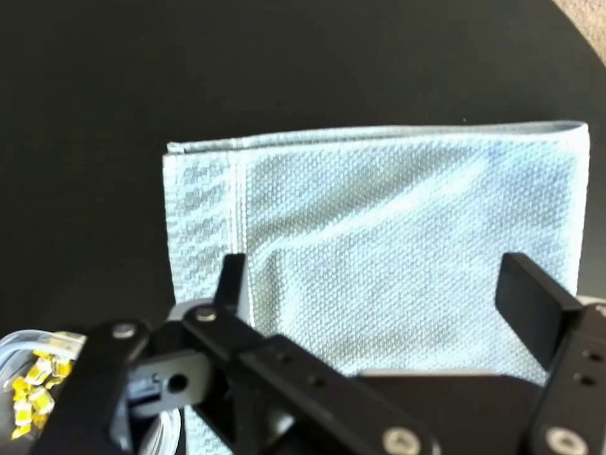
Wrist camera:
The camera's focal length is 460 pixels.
Find the depth of pixel (28,419).
(A) 0.264 metres
(B) 0.399 metres
B

Give me the direct distance from pixel (28,419) to pixel (538,251).
(A) 0.447 metres
(B) 0.232 metres
(C) 0.121 metres
A

Report the depth value at pixel (507,260).
(A) 0.072 metres
(B) 0.033 metres
(C) 0.015 metres
(D) 0.158 metres
D

How far back from the lens is pixel (346,337)?
(A) 0.046 metres
(B) 0.192 metres
(C) 0.393 metres
(D) 0.094 metres
C

